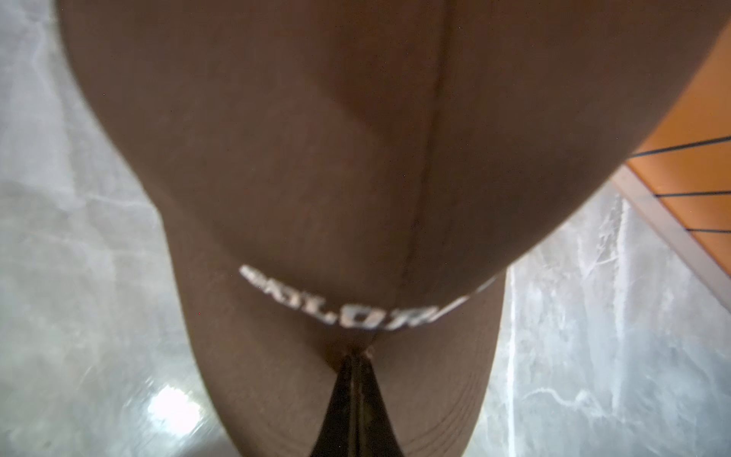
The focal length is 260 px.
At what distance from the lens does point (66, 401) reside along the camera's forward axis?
11.7 cm

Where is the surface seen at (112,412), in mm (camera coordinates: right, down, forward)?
(-115, 83, 120)

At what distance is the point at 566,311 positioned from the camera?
15.1 centimetres

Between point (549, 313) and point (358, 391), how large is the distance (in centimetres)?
13.5

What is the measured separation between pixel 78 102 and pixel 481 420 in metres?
0.253

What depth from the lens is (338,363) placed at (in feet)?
0.366

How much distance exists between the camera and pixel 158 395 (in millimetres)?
122

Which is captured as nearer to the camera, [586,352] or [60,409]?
[60,409]

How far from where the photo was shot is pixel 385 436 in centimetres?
6.1

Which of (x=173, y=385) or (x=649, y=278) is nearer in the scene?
(x=173, y=385)

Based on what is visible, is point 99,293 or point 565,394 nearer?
point 99,293

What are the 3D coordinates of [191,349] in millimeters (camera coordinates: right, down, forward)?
(-80, 57, 123)

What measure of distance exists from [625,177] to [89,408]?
0.311 metres

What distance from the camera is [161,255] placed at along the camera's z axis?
0.121m

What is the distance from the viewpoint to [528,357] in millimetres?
149

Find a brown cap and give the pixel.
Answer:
[316, 158]

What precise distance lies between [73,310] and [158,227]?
5.1 centimetres

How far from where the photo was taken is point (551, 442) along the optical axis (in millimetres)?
153
